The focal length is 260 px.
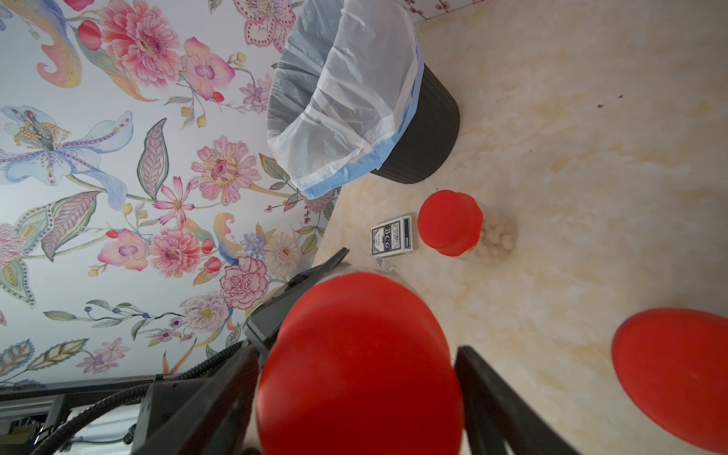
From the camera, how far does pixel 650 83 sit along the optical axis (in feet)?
0.932

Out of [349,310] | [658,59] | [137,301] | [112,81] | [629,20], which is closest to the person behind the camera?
[349,310]

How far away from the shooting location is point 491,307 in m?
0.365

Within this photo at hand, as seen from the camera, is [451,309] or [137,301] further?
[137,301]

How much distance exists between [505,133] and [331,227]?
46.8 centimetres

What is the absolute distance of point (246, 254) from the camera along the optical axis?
715mm

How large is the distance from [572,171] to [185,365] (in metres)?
0.966

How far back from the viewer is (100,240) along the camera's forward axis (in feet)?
1.730

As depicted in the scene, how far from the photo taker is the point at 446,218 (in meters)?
0.295

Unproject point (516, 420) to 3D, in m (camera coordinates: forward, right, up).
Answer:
(0.065, 0.037, -0.043)

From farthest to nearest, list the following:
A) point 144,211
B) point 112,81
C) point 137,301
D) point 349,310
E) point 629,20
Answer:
point 137,301 → point 144,211 → point 112,81 → point 629,20 → point 349,310

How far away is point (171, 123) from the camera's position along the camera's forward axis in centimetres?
52.3

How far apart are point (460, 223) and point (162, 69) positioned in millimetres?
614

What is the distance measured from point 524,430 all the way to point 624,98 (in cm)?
39.3

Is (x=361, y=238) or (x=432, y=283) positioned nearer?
(x=432, y=283)

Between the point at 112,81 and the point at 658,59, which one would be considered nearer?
the point at 658,59

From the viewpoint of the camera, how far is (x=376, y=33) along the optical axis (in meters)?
0.274

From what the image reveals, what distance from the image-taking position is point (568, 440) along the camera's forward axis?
28.4 centimetres

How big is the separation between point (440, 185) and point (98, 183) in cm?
66.8

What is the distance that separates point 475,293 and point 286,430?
0.361 metres

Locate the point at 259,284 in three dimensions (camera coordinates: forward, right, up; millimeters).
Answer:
(767, -315, -157)

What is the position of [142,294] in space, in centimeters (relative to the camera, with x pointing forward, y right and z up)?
(60.6, -53.4, -14.9)

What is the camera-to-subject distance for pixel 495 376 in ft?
0.260
